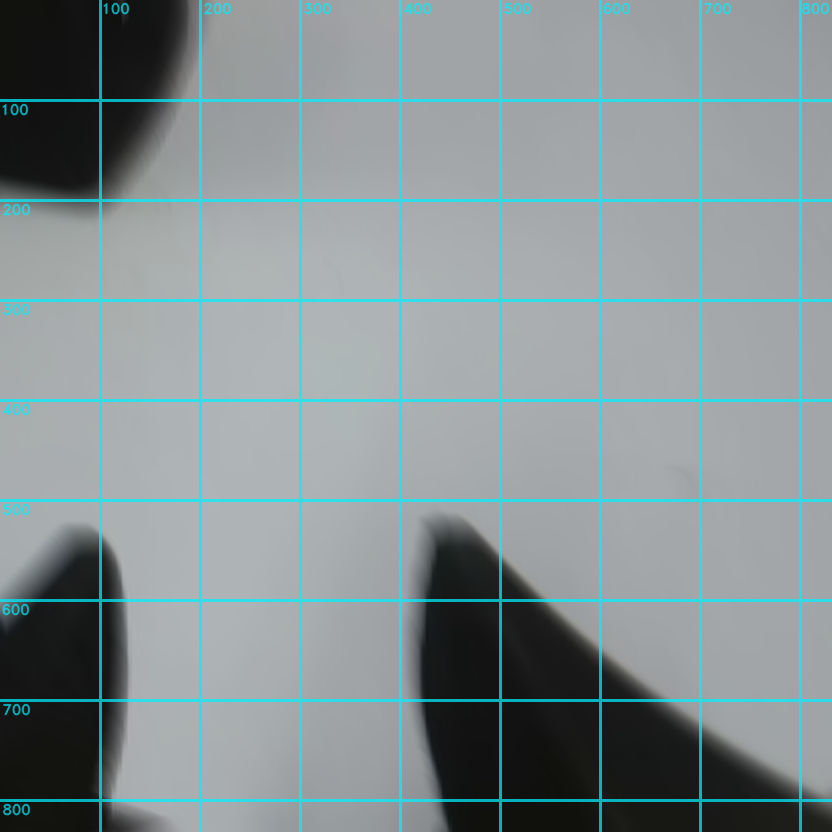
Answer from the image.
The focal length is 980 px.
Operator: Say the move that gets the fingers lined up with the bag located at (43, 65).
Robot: left 8.8 centimeters, up 3.4 centimeters
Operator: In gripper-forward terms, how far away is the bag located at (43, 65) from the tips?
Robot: 32.4 centimeters
